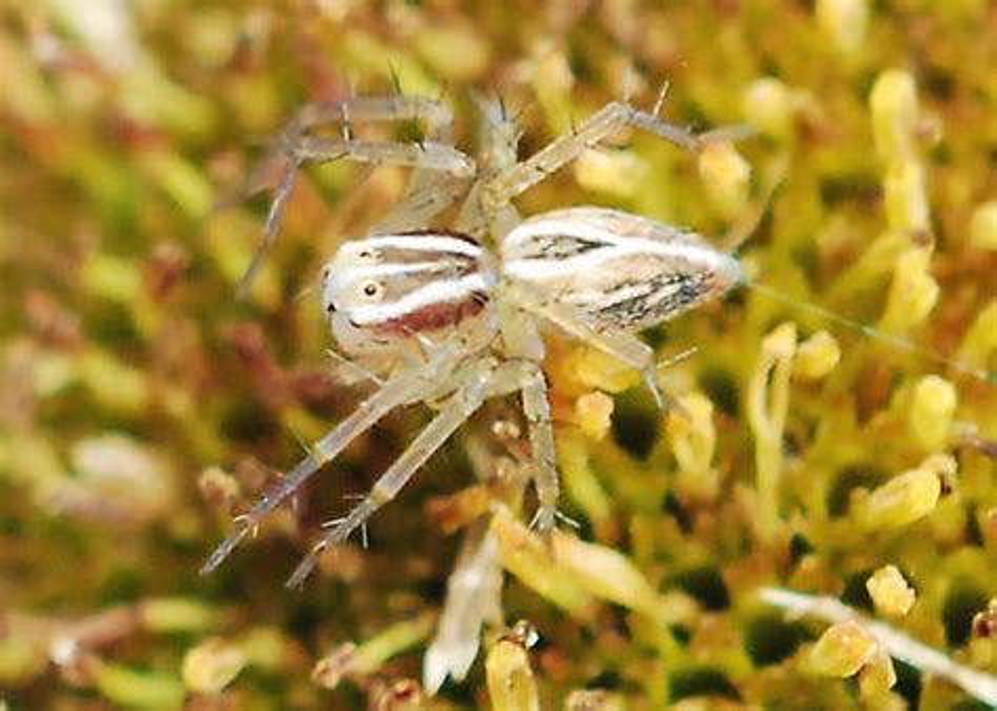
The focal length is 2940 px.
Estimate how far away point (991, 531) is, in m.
0.042
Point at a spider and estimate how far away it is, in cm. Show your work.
Position in the image: (476, 289)
Endpoints: (202, 571), (737, 129)
Apparent size = √((737 - 202)² + (571 - 129)²) = 694 px
Physical size ≈ 1.0 cm
Depth = focal length × physical size / apparent size = 2940 × 1.0 / 694 = 4.2 cm
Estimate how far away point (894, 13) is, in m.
0.047
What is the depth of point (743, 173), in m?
0.045
